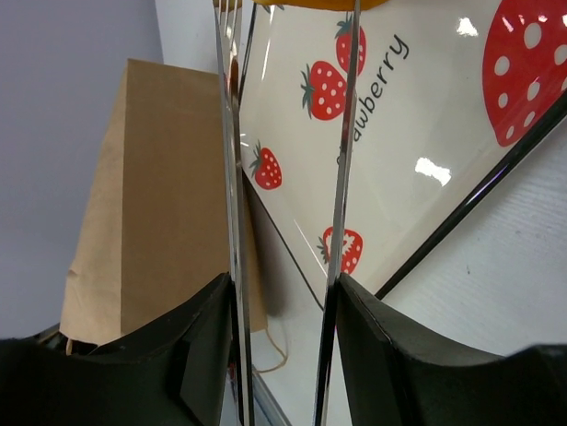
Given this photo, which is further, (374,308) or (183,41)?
(183,41)

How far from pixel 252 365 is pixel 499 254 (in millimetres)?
566

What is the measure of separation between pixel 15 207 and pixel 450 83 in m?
0.817

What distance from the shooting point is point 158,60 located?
73.2 centimetres

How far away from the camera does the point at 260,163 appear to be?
1.381 feet

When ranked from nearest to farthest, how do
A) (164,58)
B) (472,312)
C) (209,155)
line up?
(472,312) < (209,155) < (164,58)

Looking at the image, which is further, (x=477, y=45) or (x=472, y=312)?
(x=472, y=312)

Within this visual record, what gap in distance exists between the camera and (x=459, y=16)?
0.592ft

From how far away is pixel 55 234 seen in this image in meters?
0.777

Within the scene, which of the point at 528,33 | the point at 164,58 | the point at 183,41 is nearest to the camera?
the point at 528,33

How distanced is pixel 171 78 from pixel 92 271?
9.15 inches

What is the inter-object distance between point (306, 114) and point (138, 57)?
54.4 centimetres

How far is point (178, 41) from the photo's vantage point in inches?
23.69

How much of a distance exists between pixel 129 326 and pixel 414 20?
35.6 centimetres

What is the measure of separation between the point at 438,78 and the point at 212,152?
287 millimetres

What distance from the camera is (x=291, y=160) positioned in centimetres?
36.2

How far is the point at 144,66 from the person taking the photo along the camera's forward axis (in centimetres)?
41.1

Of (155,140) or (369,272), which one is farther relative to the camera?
(155,140)

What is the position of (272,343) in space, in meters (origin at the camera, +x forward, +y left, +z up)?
(0.547, 0.016, -0.198)

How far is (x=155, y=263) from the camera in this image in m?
0.382

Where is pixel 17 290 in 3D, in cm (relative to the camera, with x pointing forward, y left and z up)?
(78.9, 58.2, -17.0)

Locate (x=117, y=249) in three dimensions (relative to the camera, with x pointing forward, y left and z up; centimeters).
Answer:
(37.4, 17.1, -3.8)

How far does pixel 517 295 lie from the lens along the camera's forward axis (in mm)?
190
